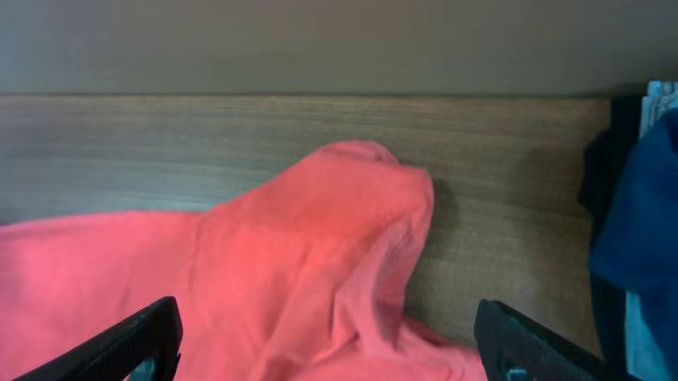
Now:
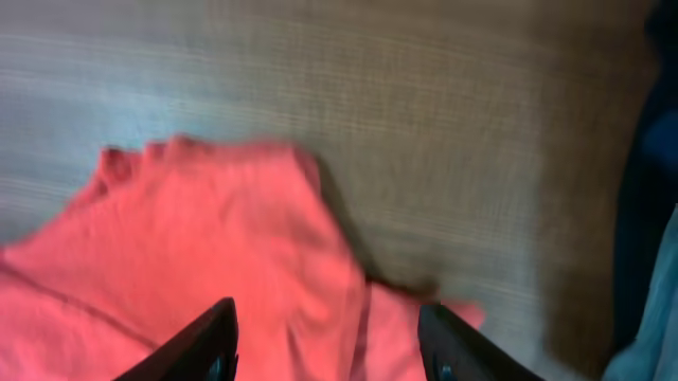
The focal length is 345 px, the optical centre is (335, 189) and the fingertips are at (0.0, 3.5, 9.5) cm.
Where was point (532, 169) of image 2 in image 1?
[529, 289]
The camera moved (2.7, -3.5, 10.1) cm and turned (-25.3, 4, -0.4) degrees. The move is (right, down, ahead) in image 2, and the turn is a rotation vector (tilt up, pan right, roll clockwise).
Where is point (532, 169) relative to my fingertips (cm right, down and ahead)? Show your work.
In image 1: (529, 289)
Lens distortion: small
Corrected for the turn = (529, 289) rotated by (25.3, -4, 0.4) degrees = (493, 134)
Shift in x = 493 - 532 = -39 px
Pixels from centre = 493 - 335 = 158 px
Depth = (focal length * move right - pixels from centre * move ahead) / shift = (345 * 2.7 - 158 * 10.1) / (-39) = (931.5 - 1595.8) / (-39) = -664.3 / (-39) = 17.0 cm
Right of the camera = (x - centre x) * depth / focal length = (532 - 335) * 17.0 / 345 = 9.7 cm
Down from the camera = (y - centre y) * depth / focal length = (169 - 189) * 17.0 / 345 = -1.0 cm
Offset = (right, down, depth) - fingertips = (9.7, -1.0, 17.0) - (0.0, 3.5, 9.5) = (9.7, -4.5, 7.5) cm
Between the fingers? no
